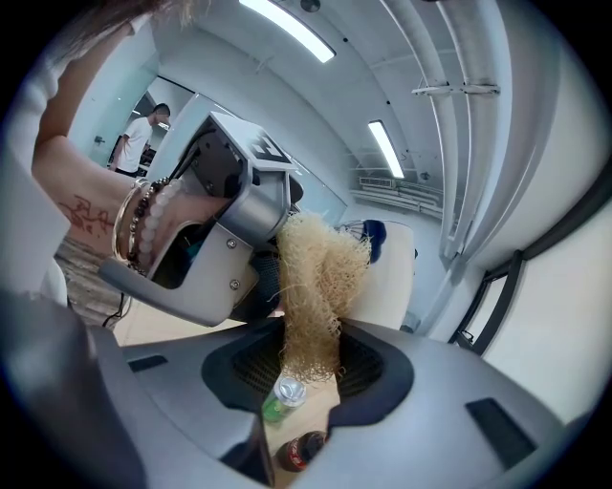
<question>How far into the scene is the scrubber located at 313,278, counting from the camera (cm)?</question>
<answer>~7.5 cm.</answer>
<question>Estimate the camera's range to the spot at pixel 220,287. Report lengths in cm.</question>
<answer>~8.2 cm.</answer>
<question>Work out which of the spot at pixel 336,198 and the spot at pixel 191,146 is closer to the camera.</question>
<answer>The spot at pixel 191,146.</answer>
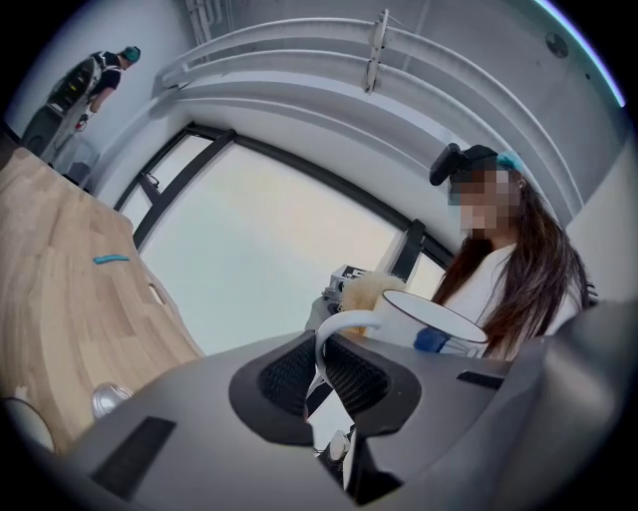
<question>How far into the scene is the spot at pixel 269,309, counting from the camera (cm)?</question>
<answer>~76.3 cm.</answer>
<question>Estimate the camera's range to the spot at pixel 263,122. Report lengths in cm.</question>
<answer>~81.5 cm.</answer>
<question>Work out which of the spot at pixel 260,139 and the spot at pixel 368,244 is closer to the camera.</question>
<answer>The spot at pixel 368,244.</answer>
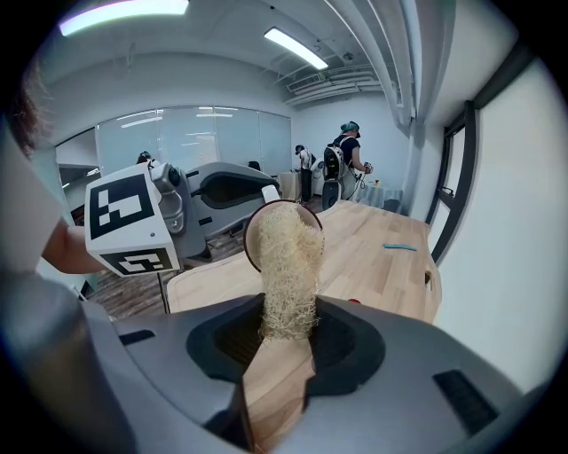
<question>How far into the scene is the spot at pixel 303,140, counting from the camera (cm)?</question>
<answer>~336.8 cm.</answer>
<question>Estimate the camera's range to the fibre scrubber located at 287,267. Report lengths in cm.</question>
<answer>~9.4 cm.</answer>
<question>Work out which of the spot at pixel 341,118 and the spot at pixel 186,158 is closer to the camera.</question>
<answer>The spot at pixel 186,158.</answer>
